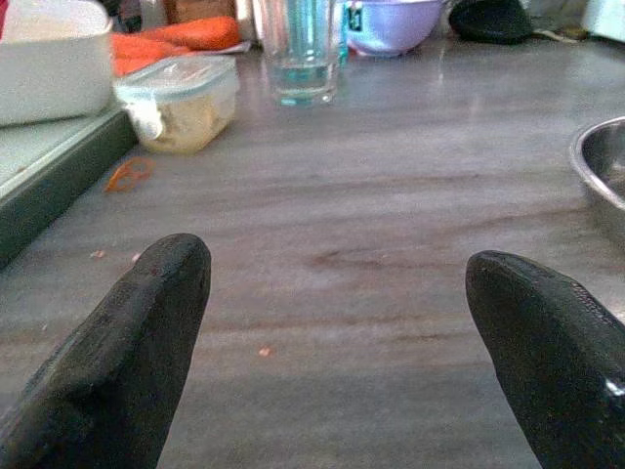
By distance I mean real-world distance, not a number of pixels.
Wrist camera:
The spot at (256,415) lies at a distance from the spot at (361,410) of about 1.2 inches.
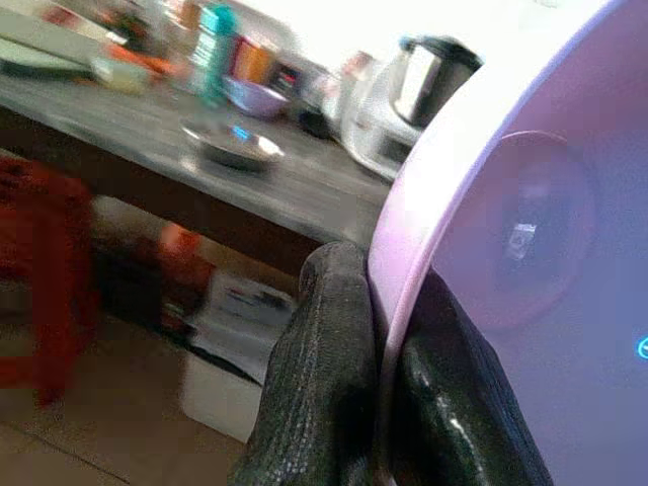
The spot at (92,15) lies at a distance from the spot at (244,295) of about 32.8 inches.
